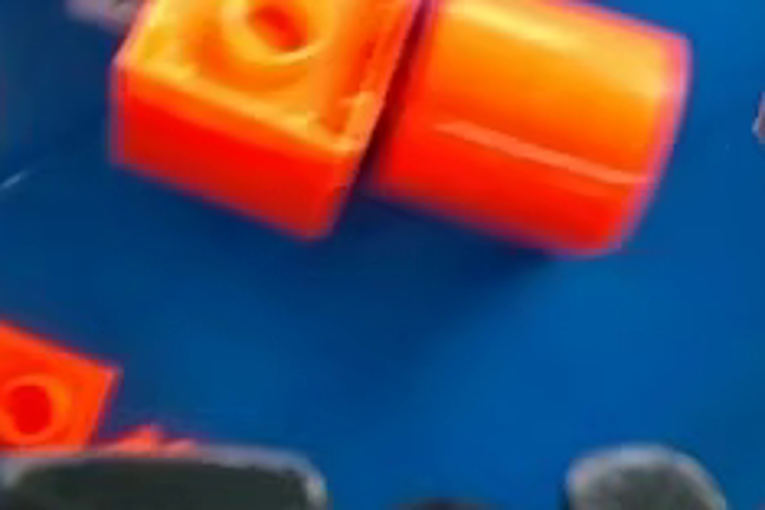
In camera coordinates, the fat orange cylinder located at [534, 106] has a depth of 15.5 centimetres.
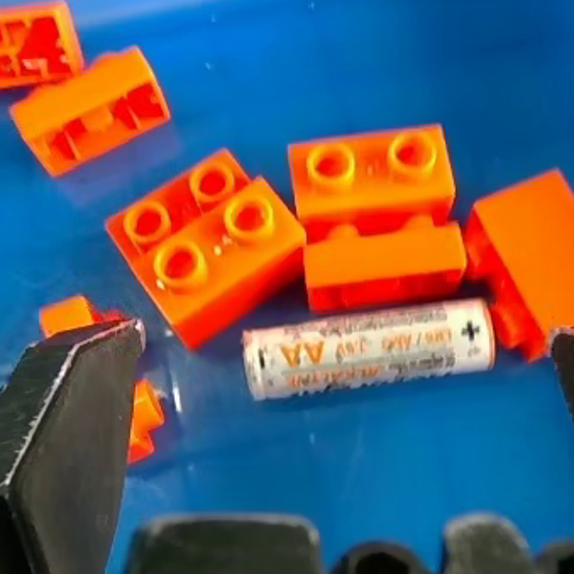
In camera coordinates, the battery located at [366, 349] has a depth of 12.5 centimetres.
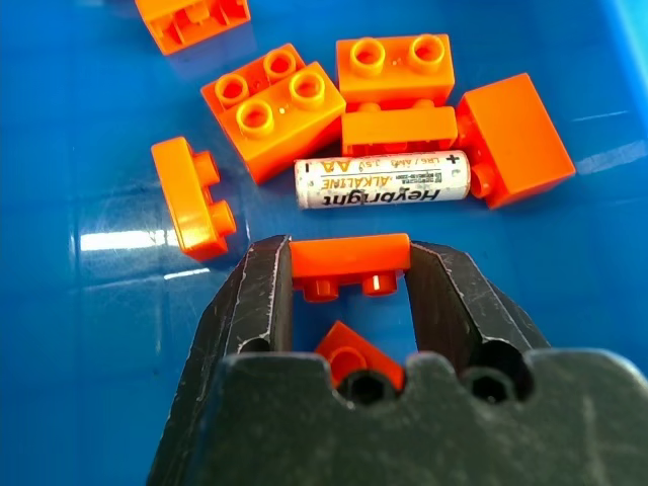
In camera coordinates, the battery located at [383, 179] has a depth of 10.3 centimetres.
